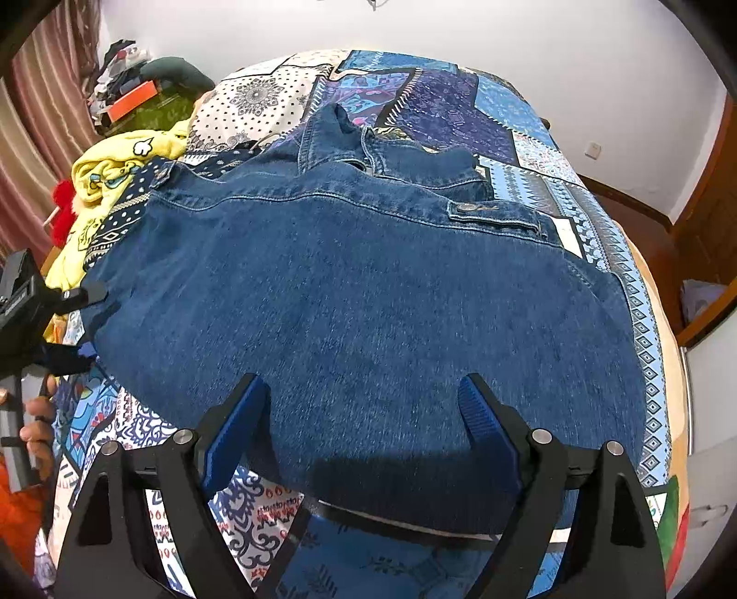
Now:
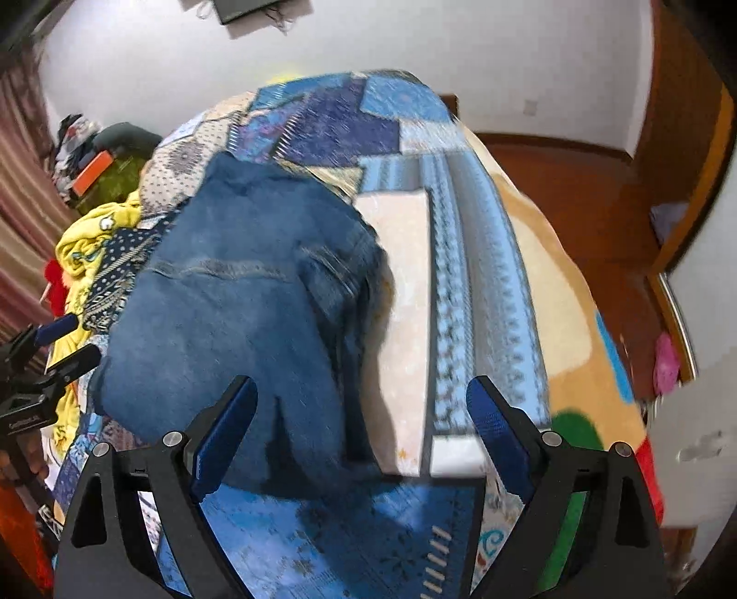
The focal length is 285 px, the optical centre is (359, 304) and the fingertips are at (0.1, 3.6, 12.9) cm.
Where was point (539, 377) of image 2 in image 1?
[667, 445]
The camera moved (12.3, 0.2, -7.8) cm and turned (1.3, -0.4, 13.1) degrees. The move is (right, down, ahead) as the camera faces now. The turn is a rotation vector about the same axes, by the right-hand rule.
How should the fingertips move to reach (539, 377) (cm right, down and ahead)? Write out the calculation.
Match in image 1: (667, 445)
Lens distortion: too large to triangulate
Estimated depth ~ 16.5 cm
Right of the camera ~ 12.5 cm
Down from the camera ~ 5.1 cm
Offset = (right, down, depth) - fingertips = (12.5, 5.1, 16.5) - (0.1, 3.6, 12.9) = (12.4, 1.5, 3.6) cm
Between the fingers? no
